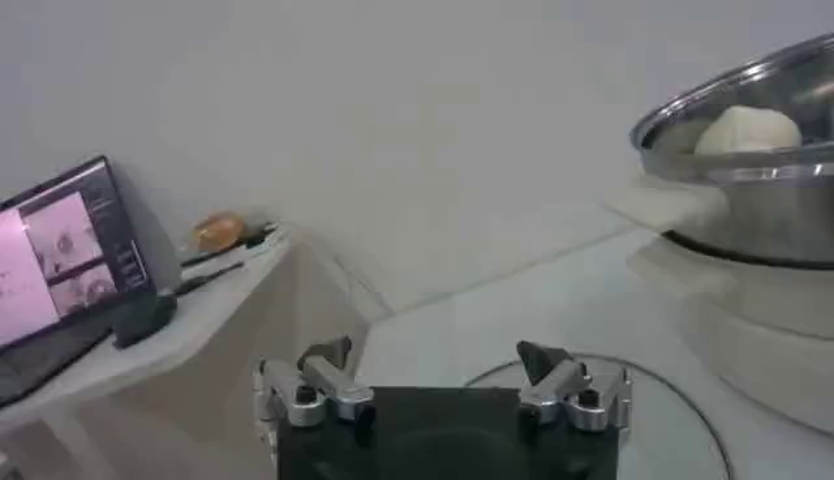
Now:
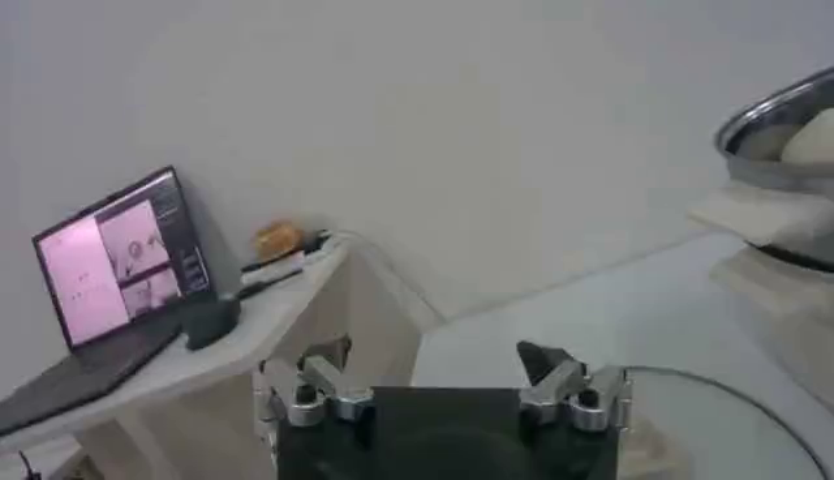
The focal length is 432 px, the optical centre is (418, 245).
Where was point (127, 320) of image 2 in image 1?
[56, 319]
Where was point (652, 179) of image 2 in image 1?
[589, 172]
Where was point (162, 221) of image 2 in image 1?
[94, 214]
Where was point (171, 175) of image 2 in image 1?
[103, 165]
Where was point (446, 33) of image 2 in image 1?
[388, 24]
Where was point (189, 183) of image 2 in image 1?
[124, 173]
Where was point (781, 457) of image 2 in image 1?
[685, 431]
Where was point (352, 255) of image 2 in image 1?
[298, 247]
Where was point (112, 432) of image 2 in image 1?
[39, 432]
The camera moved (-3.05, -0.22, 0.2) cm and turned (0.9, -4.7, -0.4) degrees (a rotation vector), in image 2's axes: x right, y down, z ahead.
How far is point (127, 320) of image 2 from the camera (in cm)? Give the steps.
In image 1: (56, 319)
Lens distortion: small
Without the rotation = (56, 319) rotated by (-0.9, 4.7, 0.4) degrees = (111, 319)
Disparity in x = 111 - 127 = -16 px
Pixels from centre = 111 - 418 = -307 px
Depth = (focal length * move right - pixels from centre * move ahead) / disparity = (432 * (-3.05) - (-307) * 0.2) / (-16) = (-1317.6 - (-61.4)) / (-16) = -1256.2 / (-16) = 78.5 cm
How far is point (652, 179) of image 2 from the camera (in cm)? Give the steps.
In image 1: (589, 172)
Lens distortion: small
Without the rotation = (589, 172) rotated by (-0.9, 4.7, 0.4) degrees = (631, 178)
Disparity in x = 631 - 652 = -21 px
Pixels from centre = 631 - 418 = 213 px
Depth = (focal length * move right - pixels from centre * move ahead) / disparity = (432 * (-3.05) - 213 * 0.2) / (-21) = (-1317.6 - 42.6) / (-21) = -1360.2 / (-21) = 64.8 cm
